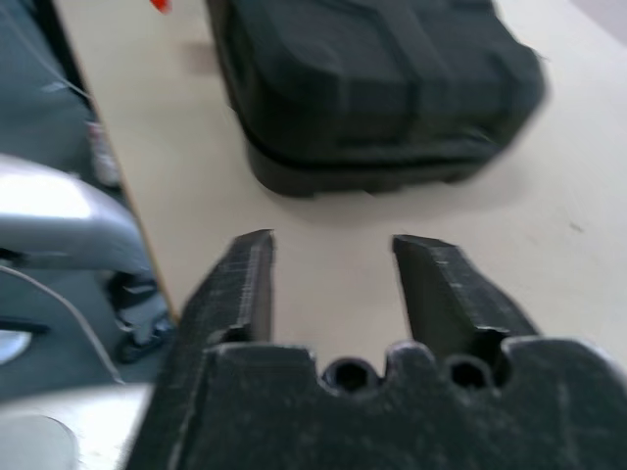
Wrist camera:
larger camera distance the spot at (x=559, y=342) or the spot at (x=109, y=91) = The spot at (x=109, y=91).
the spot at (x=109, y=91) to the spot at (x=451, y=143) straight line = 17.7 cm.
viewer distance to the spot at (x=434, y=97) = 16.7 cm.
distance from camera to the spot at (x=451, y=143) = 18.7 cm.
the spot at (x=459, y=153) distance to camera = 19.1 cm.
